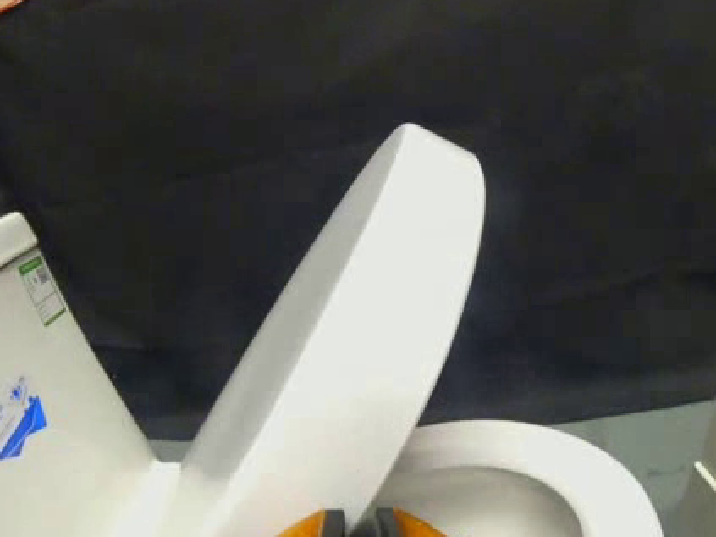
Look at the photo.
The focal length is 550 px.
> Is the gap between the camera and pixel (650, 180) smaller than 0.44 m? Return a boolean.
False
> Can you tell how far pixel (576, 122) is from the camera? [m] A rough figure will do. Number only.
0.86
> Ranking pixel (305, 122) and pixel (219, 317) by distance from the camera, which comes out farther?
pixel (219, 317)
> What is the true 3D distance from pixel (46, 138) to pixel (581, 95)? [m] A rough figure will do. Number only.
1.03
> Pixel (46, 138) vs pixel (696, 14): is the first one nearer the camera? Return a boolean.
False
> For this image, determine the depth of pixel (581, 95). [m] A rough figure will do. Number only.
0.84
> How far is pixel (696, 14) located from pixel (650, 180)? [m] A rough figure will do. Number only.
0.38
